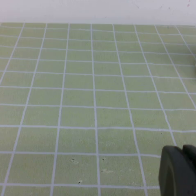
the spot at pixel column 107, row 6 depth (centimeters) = 63.3
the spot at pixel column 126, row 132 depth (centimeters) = 34.3
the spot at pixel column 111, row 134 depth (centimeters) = 33.8
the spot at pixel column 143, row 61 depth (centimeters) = 49.3
